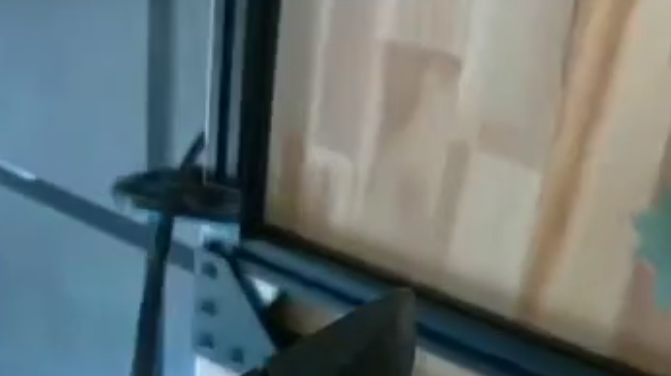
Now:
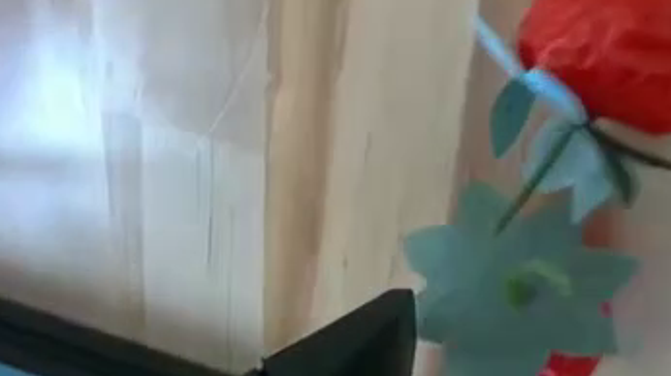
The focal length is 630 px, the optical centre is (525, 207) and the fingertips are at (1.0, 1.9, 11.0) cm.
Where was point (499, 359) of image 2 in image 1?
out of view
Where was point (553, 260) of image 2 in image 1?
out of view
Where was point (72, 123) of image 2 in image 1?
[426, 159]
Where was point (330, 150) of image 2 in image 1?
[582, 172]
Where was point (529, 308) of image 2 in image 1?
out of view
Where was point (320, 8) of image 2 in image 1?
[590, 96]
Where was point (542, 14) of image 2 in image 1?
out of view
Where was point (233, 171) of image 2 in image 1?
[521, 182]
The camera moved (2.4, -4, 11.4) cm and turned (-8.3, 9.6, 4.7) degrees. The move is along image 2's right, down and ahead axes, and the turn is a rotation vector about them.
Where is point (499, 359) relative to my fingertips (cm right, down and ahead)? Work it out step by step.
Match in image 1: out of view, so can't triangulate
Estimated depth ≈ 11.5 cm
Right of the camera = (x - centre x) · depth / focal length = (499 - 525) · 11.5 / 630 = -0.5 cm
Down from the camera = (y - centre y) · depth / focal length = (359 - 207) · 11.5 / 630 = 2.8 cm
Offset = (right, down, depth) - fingertips = (-0.5, 2.8, 11.5) - (1.0, 1.9, 11.0) = (-1.5, 0.9, 0.5) cm
Between the fingers? yes
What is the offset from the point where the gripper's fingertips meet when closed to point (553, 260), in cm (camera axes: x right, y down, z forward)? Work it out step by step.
Match in image 1: out of view, so can't triangulate
Estimated depth ≈ 11.4 cm
Right of the camera = (x - centre x) · depth / focal length = (553 - 525) · 11.4 / 630 = 0.5 cm
Down from the camera = (y - centre y) · depth / focal length = (260 - 207) · 11.4 / 630 = 1.0 cm
Offset = (right, down, depth) - fingertips = (0.5, 1.0, 11.4) - (1.0, 1.9, 11.0) = (-0.5, -0.9, 0.4) cm
Between the fingers? maybe
